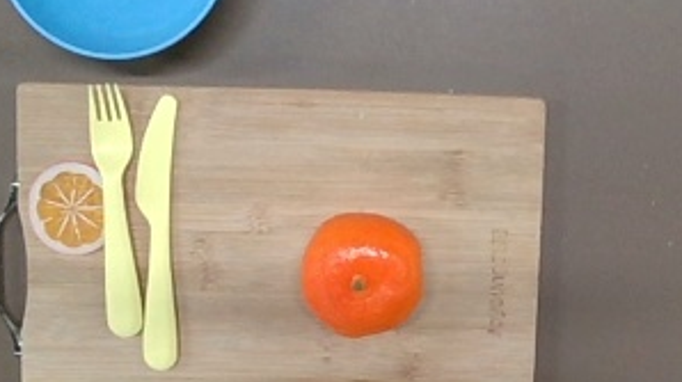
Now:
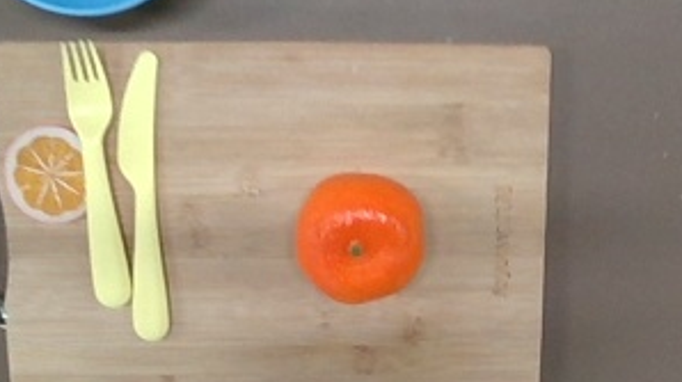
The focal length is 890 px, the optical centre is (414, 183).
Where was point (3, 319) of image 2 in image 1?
[19, 346]
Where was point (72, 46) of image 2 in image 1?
[98, 88]
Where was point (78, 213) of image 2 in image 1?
[96, 246]
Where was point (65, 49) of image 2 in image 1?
[91, 90]
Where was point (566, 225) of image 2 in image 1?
[559, 268]
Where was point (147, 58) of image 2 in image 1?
[167, 101]
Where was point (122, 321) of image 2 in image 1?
[132, 350]
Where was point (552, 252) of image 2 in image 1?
[545, 294]
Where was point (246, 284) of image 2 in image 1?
[252, 318]
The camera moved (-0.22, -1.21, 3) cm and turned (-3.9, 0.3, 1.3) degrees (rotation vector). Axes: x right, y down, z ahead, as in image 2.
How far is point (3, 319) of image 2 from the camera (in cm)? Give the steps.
Match in image 1: (19, 346)
Lens distortion: small
With the camera's turn undone = (19, 346) rotated by (3.9, -0.3, -1.3) degrees = (21, 293)
Disparity in y = 293 - 319 = -26 px
Pixels from centre = 293 - 183 = 110 px
Depth = (focal length * move down - pixels from centre * move ahead) / disparity = (890 * (-1.21) - 110 * 3) / (-26) = (-1076.9 - 330) / (-26) = -1406.9 / (-26) = 54.1 cm
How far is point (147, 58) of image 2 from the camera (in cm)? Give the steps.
Match in image 1: (167, 101)
Lens distortion: small
With the camera's turn undone = (167, 101) rotated by (3.9, -0.3, -1.3) degrees = (157, 45)
Disparity in y = 45 - 58 = -13 px
Pixels from centre = 45 - 183 = -138 px
Depth = (focal length * move down - pixels from centre * move ahead) / disparity = (890 * (-1.21) - (-138) * 3) / (-13) = (-1076.9 - (-414)) / (-13) = -662.9 / (-13) = 51.0 cm
